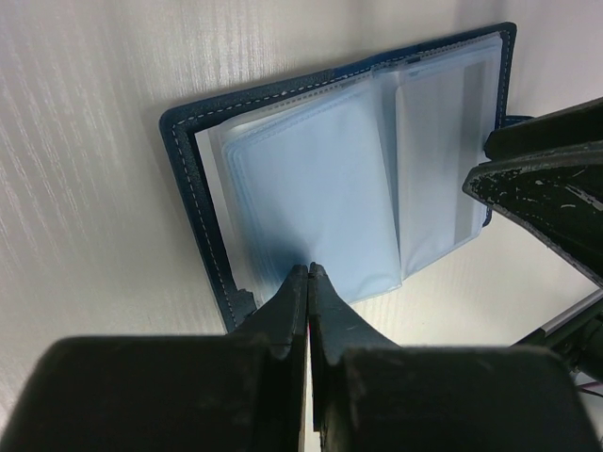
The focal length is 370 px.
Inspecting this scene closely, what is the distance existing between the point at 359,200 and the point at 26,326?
0.118m

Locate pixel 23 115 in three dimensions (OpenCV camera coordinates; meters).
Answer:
(-0.069, -0.027, 0.088)

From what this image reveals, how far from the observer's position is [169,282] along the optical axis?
4.95 inches

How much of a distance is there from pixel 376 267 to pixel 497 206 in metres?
0.056

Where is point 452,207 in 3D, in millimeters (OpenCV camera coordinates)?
(71, -9, 177)

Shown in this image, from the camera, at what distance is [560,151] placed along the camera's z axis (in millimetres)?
122

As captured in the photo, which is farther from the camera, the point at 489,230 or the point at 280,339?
the point at 489,230

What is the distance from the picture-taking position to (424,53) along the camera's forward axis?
140 millimetres

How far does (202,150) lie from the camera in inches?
4.34

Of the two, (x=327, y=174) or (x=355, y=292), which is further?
(x=355, y=292)

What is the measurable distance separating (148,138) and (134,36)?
0.026m

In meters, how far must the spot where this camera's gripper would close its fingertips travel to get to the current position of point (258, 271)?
0.022

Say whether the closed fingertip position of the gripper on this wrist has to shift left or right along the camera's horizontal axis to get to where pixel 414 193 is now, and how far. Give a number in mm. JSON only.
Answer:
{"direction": "right", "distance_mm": 46}

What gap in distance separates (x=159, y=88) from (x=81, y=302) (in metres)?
0.069

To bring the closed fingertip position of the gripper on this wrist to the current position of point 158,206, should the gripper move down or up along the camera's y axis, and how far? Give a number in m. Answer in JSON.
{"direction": "up", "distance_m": 0.025}

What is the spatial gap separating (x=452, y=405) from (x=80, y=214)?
10.7 centimetres

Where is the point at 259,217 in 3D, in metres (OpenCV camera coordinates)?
(-0.016, -0.003, 0.129)

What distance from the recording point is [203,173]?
0.113m

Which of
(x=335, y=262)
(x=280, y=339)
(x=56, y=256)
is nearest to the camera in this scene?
(x=280, y=339)

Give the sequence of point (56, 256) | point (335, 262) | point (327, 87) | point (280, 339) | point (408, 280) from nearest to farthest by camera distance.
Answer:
point (280, 339) < point (56, 256) < point (327, 87) < point (335, 262) < point (408, 280)

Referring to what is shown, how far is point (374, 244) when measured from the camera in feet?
0.524

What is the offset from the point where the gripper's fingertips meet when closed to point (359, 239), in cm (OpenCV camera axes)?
(2.1, -1.4, 0.6)

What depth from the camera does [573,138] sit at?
0.145m

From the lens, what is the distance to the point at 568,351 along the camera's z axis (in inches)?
14.38

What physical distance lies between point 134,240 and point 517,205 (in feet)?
0.447

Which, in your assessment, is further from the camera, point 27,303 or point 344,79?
point 344,79

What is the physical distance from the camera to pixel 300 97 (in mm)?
121
